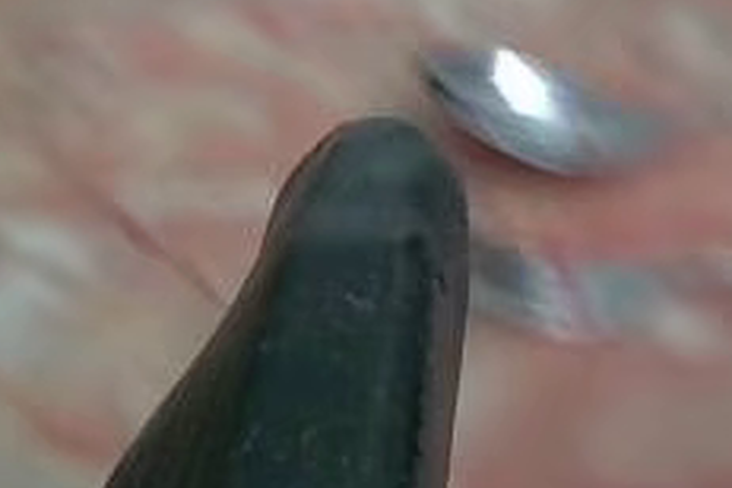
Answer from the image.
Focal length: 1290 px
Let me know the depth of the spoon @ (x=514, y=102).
0.302 metres
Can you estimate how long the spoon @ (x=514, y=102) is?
0.057 metres
